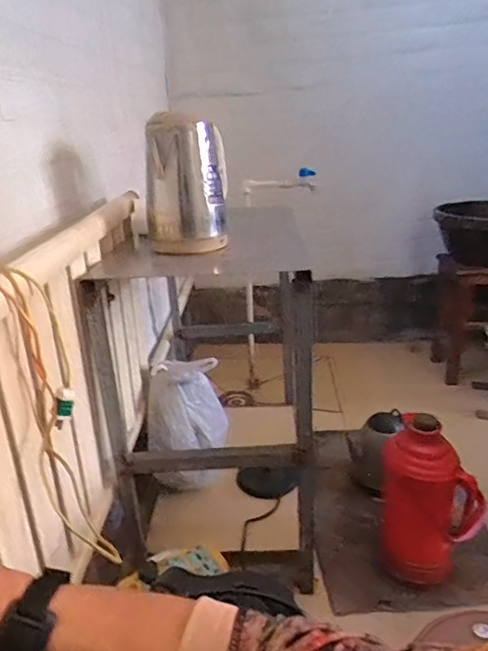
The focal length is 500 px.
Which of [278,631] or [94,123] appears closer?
[278,631]

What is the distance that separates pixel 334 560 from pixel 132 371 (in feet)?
2.04

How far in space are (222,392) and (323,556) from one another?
966mm

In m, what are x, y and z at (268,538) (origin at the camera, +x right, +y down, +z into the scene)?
(0.055, 0.473, 1.105)

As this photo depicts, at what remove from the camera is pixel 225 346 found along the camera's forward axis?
6.549 ft

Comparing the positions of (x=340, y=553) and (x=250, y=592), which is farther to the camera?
(x=340, y=553)

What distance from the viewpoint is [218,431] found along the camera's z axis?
4.199ft

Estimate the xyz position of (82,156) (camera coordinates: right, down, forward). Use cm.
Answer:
(-35.3, -37.0, 108.7)

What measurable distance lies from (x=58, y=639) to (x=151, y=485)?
85.0 cm

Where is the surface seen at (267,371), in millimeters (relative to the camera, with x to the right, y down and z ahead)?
(96, 187, 1997)

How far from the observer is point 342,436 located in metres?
1.41

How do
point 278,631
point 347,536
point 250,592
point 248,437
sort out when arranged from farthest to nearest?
point 248,437 > point 347,536 > point 250,592 > point 278,631

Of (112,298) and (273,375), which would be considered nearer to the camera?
(112,298)

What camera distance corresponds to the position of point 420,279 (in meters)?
2.06

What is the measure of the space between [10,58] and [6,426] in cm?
56.5

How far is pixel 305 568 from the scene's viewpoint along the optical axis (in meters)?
1.06

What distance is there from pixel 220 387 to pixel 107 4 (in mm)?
1328

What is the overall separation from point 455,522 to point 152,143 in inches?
37.54

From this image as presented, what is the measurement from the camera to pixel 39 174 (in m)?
0.87

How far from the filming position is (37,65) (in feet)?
2.83

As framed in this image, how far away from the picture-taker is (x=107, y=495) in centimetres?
94.7

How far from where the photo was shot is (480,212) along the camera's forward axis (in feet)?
5.84

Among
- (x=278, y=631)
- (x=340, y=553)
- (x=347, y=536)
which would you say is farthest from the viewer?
(x=347, y=536)
